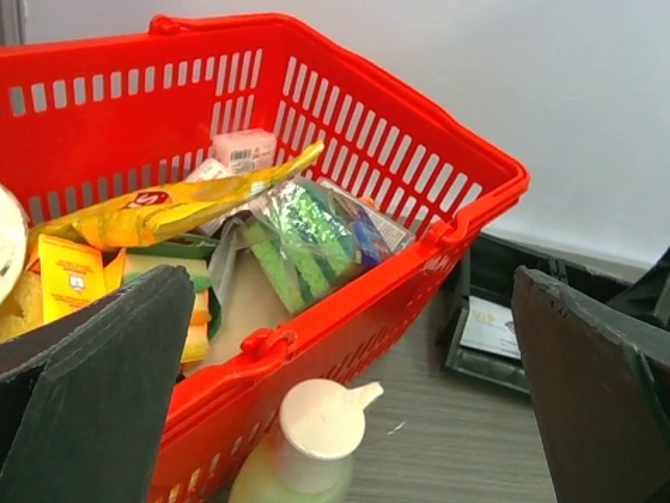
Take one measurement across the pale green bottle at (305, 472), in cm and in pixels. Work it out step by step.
Actual span ≈ 5.9 cm
Edge pixels: (258, 447), (344, 493)
Span in the image = sqrt((344 - 258)^2 + (493 - 447)^2) = 98 px
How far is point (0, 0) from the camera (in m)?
0.592
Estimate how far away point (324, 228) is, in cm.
37.3
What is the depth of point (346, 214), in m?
0.410
